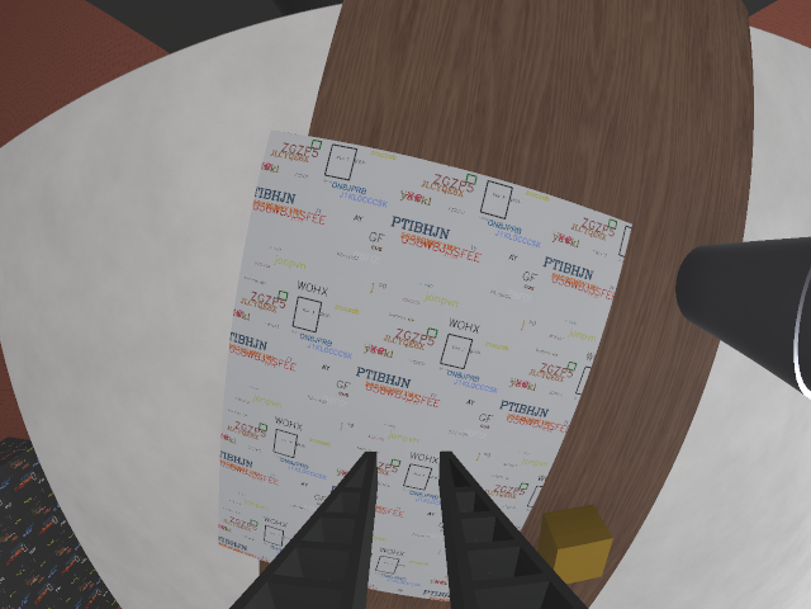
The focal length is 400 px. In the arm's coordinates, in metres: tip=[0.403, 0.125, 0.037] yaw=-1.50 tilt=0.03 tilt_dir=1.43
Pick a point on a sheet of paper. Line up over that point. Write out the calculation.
Sheet of paper: at (403, 345)
Going straight down, the gripper lands at: (412, 372)
Offset right in the image: about -0.005 m
Offset up in the image: about 0.015 m
Image right, in the arm's axes = (cos(yaw), sin(yaw)) = (cos(-1.50), sin(-1.50)) = (0.071, -0.997)
Image up, in the arm's axes = (-sin(yaw), cos(yaw)) = (0.997, 0.071)
Move = offset right * image right + offset up * image up = -0.005 * (0.071, -0.997) + 0.015 * (0.997, 0.071) = (0.015, 0.006) m
Goal = tip + move = (0.403, 0.125) + (0.015, 0.006) = (0.418, 0.131) m
Length of the move = sqrt(0.015^2 + 0.006^2) = 0.016 m
Lined up before the move (within 0.02 m)? 0.016 < 0.02, so yes
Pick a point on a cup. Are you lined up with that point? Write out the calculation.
Cup: at (769, 303)
Going straight down, the gripper lands at: (412, 372)
Offset right in the image: about 0.153 m
Offset up in the image: about 0.053 m
Image right, in the arm's axes = (cos(yaw), sin(yaw)) = (cos(-1.50), sin(-1.50)) = (0.071, -0.997)
Image up, in the arm's axes = (-sin(yaw), cos(yaw)) = (0.997, 0.071)
Move = offset right * image right + offset up * image up = 0.153 * (0.071, -0.997) + 0.053 * (0.997, 0.071) = (0.064, -0.149) m
Goal = tip + move = (0.403, 0.125) + (0.064, -0.149) = (0.467, -0.024) m
Length of the move = sqrt(0.064^2 + (-0.149)^2) = 0.162 m
Lined up (within 0.02 m)? 0.162 >= 0.02, so no
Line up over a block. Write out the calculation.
Block: at (574, 543)
Going straight down, the gripper lands at: (412, 372)
Offset right in the image: about 0.101 m
Offset up in the image: about -0.104 m
Image right, in the arm's axes = (cos(yaw), sin(yaw)) = (cos(-1.50), sin(-1.50)) = (0.071, -0.997)
Image up, in the arm's axes = (-sin(yaw), cos(yaw)) = (0.997, 0.071)
Move = offset right * image right + offset up * image up = 0.101 * (0.071, -0.997) + (-0.104) * (0.997, 0.071) = (-0.097, -0.108) m
Goal = tip + move = (0.403, 0.125) + (-0.097, -0.108) = (0.306, 0.017) m
Length of the move = sqrt((-0.097)^2 + (-0.108)^2) = 0.145 m
Lined up before the move (within 0.02 m)? 0.145 >= 0.02, so no
